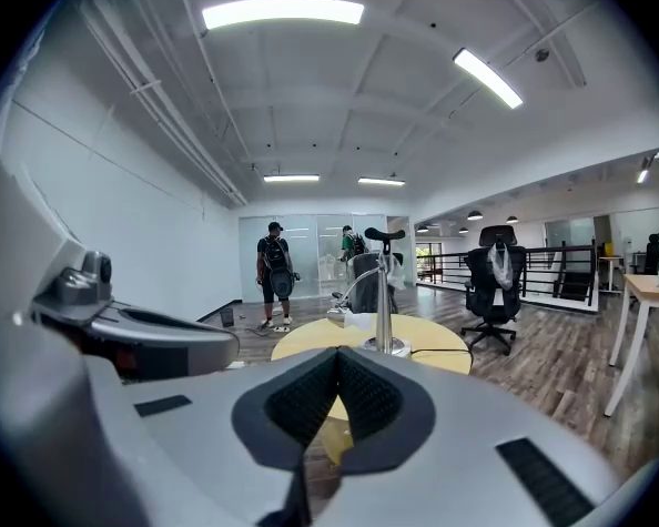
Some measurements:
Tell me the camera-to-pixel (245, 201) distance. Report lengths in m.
Approx. 4.14 m.
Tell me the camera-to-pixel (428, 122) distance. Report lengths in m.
Approx. 2.46 m.
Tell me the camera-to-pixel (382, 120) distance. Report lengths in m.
Approx. 2.66 m.
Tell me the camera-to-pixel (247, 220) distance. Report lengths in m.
Approx. 4.40 m.
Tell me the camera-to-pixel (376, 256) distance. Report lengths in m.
Approx. 1.32 m.
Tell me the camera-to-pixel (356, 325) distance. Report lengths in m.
Approx. 0.43 m.
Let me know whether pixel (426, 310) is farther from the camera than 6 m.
Nope.
